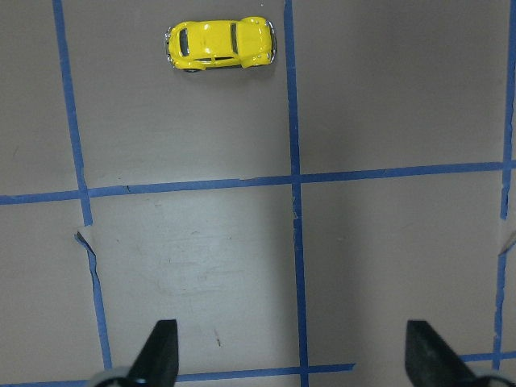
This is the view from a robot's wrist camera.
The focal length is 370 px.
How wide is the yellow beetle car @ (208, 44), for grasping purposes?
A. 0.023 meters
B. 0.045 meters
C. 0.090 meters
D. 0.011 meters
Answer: B
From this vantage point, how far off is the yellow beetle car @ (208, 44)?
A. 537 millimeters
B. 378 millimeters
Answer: B
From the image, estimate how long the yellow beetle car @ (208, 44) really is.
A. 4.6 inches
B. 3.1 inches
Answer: A
